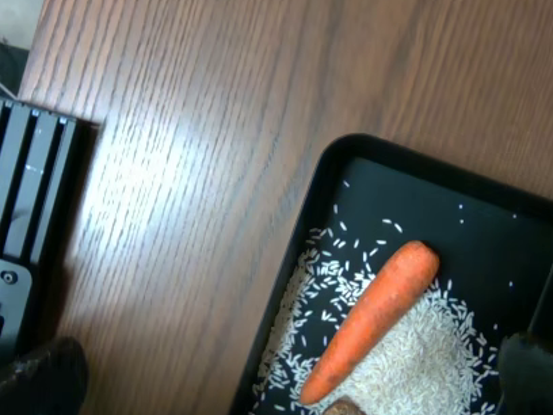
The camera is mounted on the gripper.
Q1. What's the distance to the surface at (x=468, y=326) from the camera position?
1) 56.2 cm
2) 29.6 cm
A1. 2

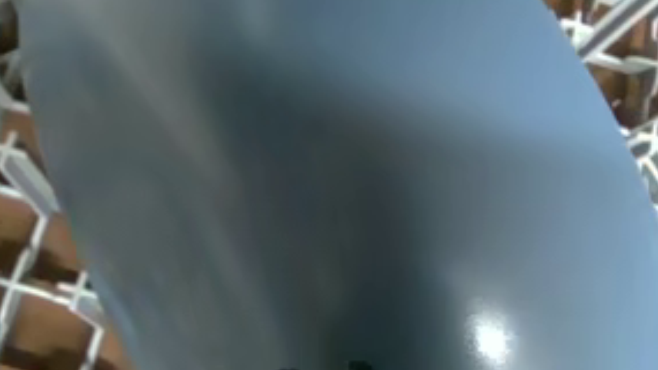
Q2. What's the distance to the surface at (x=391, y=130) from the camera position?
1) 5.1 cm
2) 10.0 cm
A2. 2

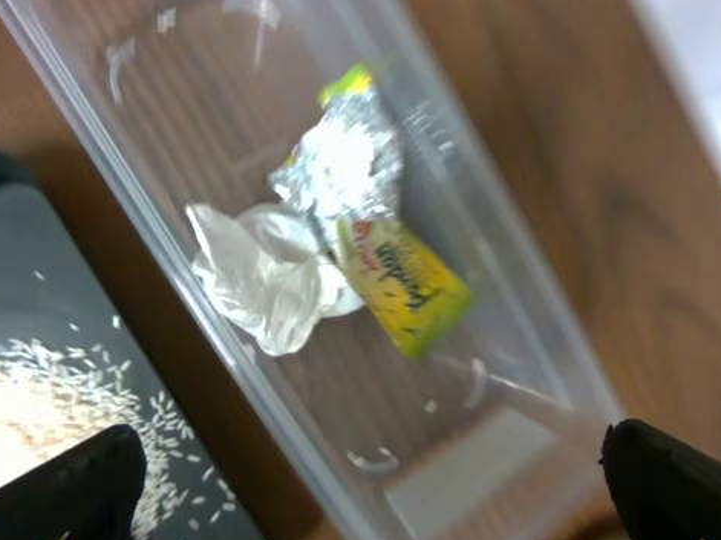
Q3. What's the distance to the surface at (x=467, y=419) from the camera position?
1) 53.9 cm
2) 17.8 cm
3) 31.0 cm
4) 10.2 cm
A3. 3

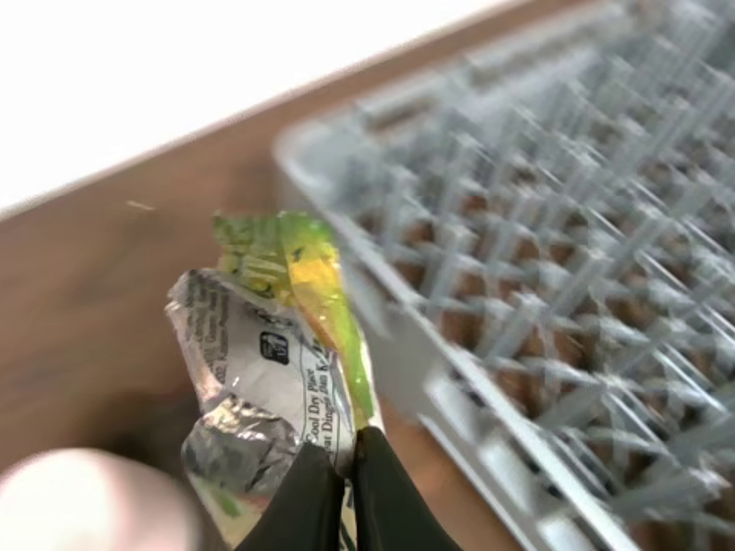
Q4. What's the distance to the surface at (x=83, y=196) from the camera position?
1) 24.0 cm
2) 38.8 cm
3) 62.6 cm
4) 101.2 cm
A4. 2

